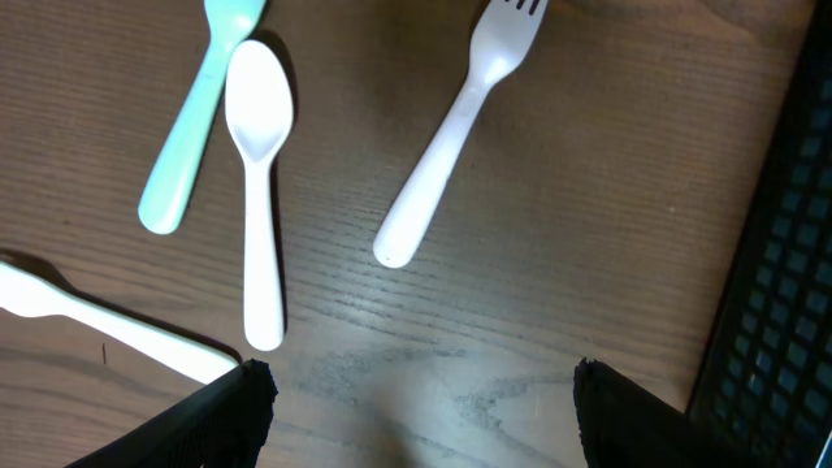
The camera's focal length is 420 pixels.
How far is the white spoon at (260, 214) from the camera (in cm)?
22.0
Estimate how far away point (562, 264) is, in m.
0.23
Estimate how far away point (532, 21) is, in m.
0.19
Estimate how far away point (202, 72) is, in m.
0.20
